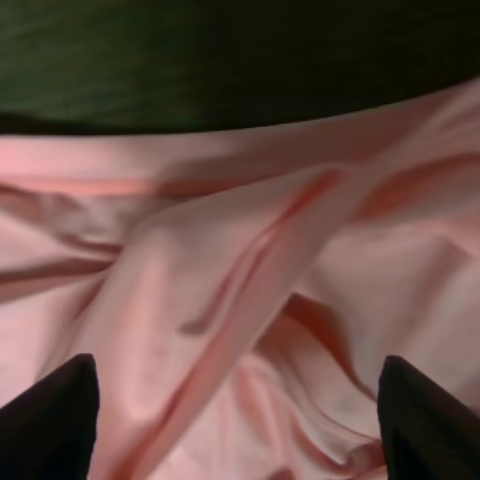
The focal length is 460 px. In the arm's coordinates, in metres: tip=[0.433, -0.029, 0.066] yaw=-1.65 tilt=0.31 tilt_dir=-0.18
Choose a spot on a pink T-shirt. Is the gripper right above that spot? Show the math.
Pink T-shirt: pixel (240, 259)
Where the gripper would land: (232, 309)
Error right in the image: about 0.002 m
Error up in the image: about 0.016 m
Image right, in the arm's axes = (cos(yaw), sin(yaw)) = (cos(-1.65), sin(-1.65)) = (-0.079, -0.997)
Image up, in the arm's axes = (-sin(yaw), cos(yaw)) = (0.997, -0.079)
Move = error right * image right + error up * image up = 0.002 * (-0.079, -0.997) + 0.016 * (0.997, -0.079) = (0.016, -0.003) m
Goal = tip + move = (0.433, -0.029) + (0.016, -0.003) = (0.449, -0.032) m
Length of the move = sqrt(0.016^2 + (-0.003)^2) = 0.016 m
Lined up (within 0.02 m)? 0.016 < 0.02, so yes
